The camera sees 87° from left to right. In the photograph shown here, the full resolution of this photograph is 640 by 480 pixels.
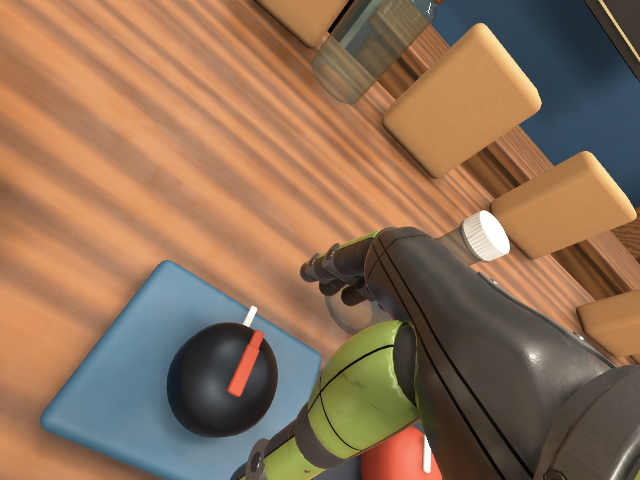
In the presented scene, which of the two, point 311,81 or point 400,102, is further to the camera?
point 400,102

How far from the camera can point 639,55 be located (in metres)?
1.841

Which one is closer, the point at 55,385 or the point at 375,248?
the point at 375,248

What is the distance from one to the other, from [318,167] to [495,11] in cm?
245.9

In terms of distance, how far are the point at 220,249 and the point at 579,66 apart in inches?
114.65

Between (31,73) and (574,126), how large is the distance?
124.96 inches

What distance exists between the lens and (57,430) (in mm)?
192

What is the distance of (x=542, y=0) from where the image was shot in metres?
2.089

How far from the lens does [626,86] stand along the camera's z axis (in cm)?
227.9

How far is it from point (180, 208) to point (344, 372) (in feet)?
0.878

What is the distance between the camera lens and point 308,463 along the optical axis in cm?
11.5

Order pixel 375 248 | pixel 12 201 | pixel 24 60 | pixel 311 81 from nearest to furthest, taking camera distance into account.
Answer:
pixel 375 248, pixel 12 201, pixel 24 60, pixel 311 81

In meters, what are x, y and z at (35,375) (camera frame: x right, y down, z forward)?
(-0.174, 0.083, 0.207)

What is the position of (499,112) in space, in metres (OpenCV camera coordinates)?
(0.302, -0.215, 0.572)

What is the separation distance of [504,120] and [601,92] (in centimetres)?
252.8

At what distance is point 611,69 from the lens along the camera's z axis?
2.236 m

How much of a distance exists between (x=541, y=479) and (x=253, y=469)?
0.107 metres

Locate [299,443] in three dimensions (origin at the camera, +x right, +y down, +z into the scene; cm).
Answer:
(-0.7, 6.8, 11.3)

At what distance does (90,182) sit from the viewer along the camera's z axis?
0.279 metres

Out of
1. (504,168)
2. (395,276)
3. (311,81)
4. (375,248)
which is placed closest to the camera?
(395,276)

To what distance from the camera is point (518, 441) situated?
61 millimetres

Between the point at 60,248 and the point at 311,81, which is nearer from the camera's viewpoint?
the point at 60,248

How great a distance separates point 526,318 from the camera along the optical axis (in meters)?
0.080
